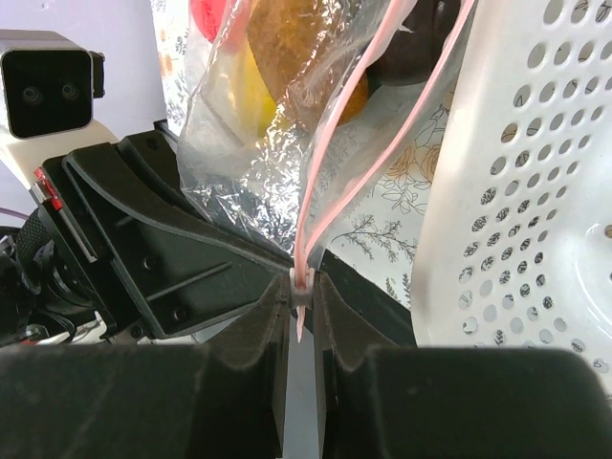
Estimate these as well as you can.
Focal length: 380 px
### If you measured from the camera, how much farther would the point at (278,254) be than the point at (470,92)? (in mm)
49 millimeters

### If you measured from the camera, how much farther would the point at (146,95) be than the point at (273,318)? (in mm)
517 millimeters

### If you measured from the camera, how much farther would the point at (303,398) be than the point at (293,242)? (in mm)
347 millimeters

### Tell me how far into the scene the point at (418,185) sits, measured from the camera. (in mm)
242 millimeters

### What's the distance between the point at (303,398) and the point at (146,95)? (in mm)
529 millimeters

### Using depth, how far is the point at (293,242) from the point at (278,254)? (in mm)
10 millimeters

